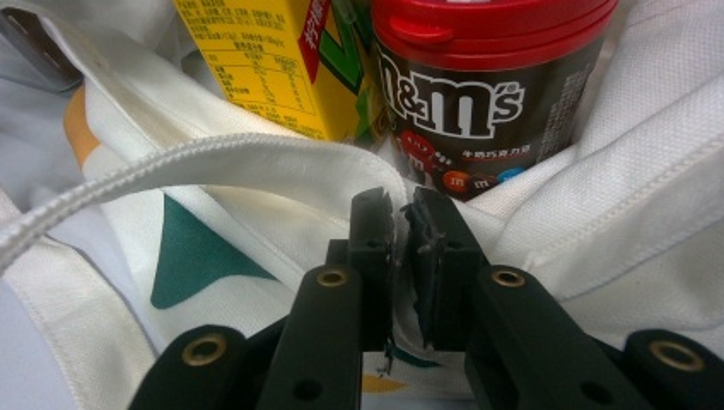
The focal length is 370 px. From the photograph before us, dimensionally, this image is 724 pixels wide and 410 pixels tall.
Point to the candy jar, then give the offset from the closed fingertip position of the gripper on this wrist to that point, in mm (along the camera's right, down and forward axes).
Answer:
(487,84), offset (23, -37, -19)

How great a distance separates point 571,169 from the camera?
0.332ft

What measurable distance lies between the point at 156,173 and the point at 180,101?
0.223 feet

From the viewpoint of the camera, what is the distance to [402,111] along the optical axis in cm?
11.4

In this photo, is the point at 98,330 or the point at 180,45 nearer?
the point at 98,330

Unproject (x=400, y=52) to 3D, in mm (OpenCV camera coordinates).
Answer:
(10, -39, 96)

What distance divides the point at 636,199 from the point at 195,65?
0.227 meters

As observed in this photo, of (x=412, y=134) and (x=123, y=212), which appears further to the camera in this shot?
(x=123, y=212)

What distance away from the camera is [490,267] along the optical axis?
2.85 inches

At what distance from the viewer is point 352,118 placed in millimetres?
131

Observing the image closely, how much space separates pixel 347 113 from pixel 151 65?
0.074 meters

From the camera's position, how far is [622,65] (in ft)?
0.356

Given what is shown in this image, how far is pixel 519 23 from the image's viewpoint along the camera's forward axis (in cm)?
8.0

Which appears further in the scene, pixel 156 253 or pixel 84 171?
pixel 84 171

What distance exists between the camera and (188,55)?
0.222 metres

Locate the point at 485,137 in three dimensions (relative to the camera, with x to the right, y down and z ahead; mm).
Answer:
(36, -20, 108)

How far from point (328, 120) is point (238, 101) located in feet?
0.105

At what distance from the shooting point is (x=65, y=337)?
0.420 ft
